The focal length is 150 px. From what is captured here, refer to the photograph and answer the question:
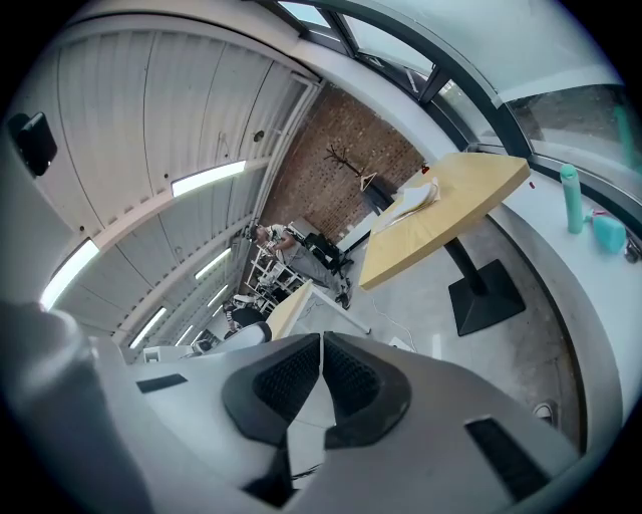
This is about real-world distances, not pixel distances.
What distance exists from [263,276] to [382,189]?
427.2 centimetres

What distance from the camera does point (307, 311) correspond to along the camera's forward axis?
11.032ft

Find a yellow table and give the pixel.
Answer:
(441, 216)

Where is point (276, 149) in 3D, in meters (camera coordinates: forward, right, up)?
(2.493, -0.871, 2.109)

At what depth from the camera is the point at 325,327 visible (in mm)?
2260

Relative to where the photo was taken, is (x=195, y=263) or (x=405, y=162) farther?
(x=195, y=263)

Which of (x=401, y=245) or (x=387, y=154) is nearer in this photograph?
(x=401, y=245)

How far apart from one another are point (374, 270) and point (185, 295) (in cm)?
550.5

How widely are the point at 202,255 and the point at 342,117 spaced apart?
165.02 inches

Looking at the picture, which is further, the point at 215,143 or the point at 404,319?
the point at 215,143

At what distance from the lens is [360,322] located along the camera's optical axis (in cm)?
131.0

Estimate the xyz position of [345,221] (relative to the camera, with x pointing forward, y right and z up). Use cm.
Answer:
(342.5, 55.0, 86.2)

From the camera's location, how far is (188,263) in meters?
2.856

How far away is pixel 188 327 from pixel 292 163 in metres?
6.227

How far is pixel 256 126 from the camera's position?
2.025m

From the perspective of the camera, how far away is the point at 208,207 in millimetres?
2540

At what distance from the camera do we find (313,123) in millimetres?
2343

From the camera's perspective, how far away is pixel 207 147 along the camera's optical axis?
155.1 centimetres
